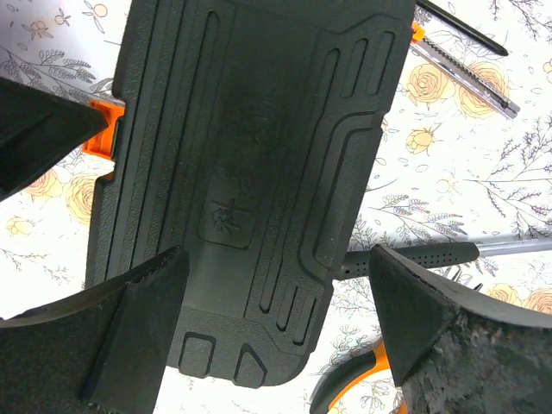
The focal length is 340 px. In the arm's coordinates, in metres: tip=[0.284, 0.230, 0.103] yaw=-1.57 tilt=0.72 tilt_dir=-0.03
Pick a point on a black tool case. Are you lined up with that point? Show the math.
Black tool case: pixel (257, 99)
Spot straight below the gripper: (276, 237)
Offset right in the image ≈ -0.010 m
Offset up in the image ≈ 0.070 m
Image right, in the arm's axes = (cos(yaw), sin(yaw)) = (cos(-1.57), sin(-1.57)) = (0.001, -1.000)
Image up, in the arm's axes = (-sin(yaw), cos(yaw)) = (1.000, 0.001)
Move = offset right × image right + offset up × image up = -0.010 × (0.001, -1.000) + 0.070 × (1.000, 0.001) = (0.070, 0.010) m
Target = tip + move = (0.284, 0.230) + (0.070, 0.010) = (0.354, 0.240) m
Distance to move = √(0.070² + 0.010²) = 0.071 m
Lined up (within 0.02 m)? 0.071 ≥ 0.02, so no
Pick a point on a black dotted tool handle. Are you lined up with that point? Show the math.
Black dotted tool handle: pixel (429, 256)
Spot straight below the gripper: (276, 237)
Offset right in the image ≈ 0.109 m
Offset up in the image ≈ -0.028 m
Image right, in the arm's axes = (cos(yaw), sin(yaw)) = (cos(-1.57), sin(-1.57)) = (0.001, -1.000)
Image up, in the arm's axes = (-sin(yaw), cos(yaw)) = (1.000, 0.001)
Move = offset right × image right + offset up × image up = 0.109 × (0.001, -1.000) + (-0.028) × (1.000, 0.001) = (-0.028, -0.109) m
Target = tip + move = (0.284, 0.230) + (-0.028, -0.109) = (0.256, 0.121) m
Distance to move = √((-0.028)² + (-0.109)²) = 0.113 m
Lined up (within 0.02 m)? 0.113 ≥ 0.02, so no
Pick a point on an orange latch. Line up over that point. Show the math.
Orange latch: pixel (98, 146)
Spot straight below the gripper: (276, 237)
Offset right in the image ≈ -0.120 m
Offset up in the image ≈ 0.050 m
Image right, in the arm's axes = (cos(yaw), sin(yaw)) = (cos(-1.57), sin(-1.57)) = (0.001, -1.000)
Image up, in the arm's axes = (-sin(yaw), cos(yaw)) = (1.000, 0.001)
Move = offset right × image right + offset up × image up = -0.120 × (0.001, -1.000) + 0.050 × (1.000, 0.001) = (0.050, 0.120) m
Target = tip + move = (0.284, 0.230) + (0.050, 0.120) = (0.334, 0.350) m
Distance to move = √(0.050² + 0.120²) = 0.130 m
Lined up to begin with (within 0.02 m)? 0.130 ≥ 0.02, so no
